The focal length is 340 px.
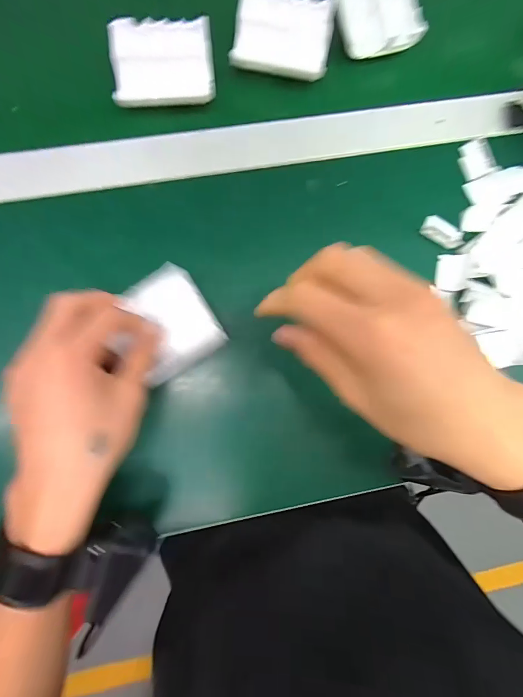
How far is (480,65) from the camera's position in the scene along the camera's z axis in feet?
4.050

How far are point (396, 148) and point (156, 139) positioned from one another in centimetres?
22.5

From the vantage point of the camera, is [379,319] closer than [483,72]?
Yes

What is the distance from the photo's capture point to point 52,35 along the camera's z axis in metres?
0.444

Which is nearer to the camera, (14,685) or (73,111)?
(14,685)

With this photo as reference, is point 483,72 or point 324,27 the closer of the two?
point 324,27

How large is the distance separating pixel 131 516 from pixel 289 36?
428 mm

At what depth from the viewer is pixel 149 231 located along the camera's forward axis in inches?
12.76

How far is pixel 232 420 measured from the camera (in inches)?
14.38

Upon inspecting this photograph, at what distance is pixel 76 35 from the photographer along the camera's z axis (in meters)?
0.461

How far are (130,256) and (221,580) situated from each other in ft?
0.997

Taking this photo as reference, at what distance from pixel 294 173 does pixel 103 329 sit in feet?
0.696

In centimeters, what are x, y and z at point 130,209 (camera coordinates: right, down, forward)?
(-11.9, -12.7, 31.2)

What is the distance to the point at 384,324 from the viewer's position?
0.526 feet

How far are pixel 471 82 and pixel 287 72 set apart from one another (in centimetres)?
141.8

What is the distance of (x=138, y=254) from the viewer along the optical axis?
1.078 feet

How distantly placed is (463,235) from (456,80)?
57.14 inches

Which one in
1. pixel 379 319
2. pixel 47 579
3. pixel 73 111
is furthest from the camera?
pixel 73 111

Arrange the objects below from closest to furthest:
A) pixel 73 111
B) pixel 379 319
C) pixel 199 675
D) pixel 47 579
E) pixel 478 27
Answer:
1. pixel 379 319
2. pixel 47 579
3. pixel 199 675
4. pixel 73 111
5. pixel 478 27

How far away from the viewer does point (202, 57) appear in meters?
0.298

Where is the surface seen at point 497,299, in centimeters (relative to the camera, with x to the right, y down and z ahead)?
(21.2, -4.4, 30.8)

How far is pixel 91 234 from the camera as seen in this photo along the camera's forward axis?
1.019 feet

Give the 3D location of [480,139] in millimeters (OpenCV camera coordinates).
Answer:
(202, -193, 316)
